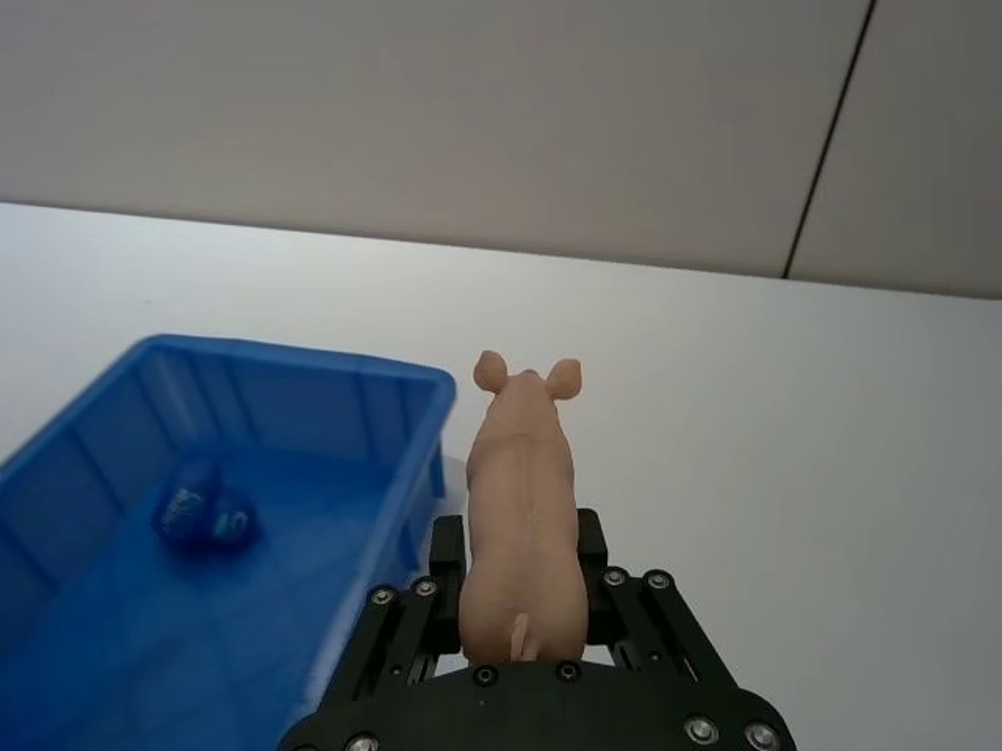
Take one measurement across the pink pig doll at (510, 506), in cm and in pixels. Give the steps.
Actual size ≈ 2.6 cm
Opposite edges: (468, 506), (575, 506)
Size in pixels = 575 - 468 = 107 px
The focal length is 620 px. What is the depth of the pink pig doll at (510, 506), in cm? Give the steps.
Depth = focal length · actual size / size in pixels = 620 · 2.6 / 107 = 15.1 cm
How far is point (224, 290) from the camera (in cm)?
50.5
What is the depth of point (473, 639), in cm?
13.1
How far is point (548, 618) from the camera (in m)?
0.131
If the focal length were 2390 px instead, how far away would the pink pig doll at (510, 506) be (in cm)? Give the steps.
Depth = focal length · actual size / size in pixels = 2390 · 2.6 / 107 = 58.1 cm
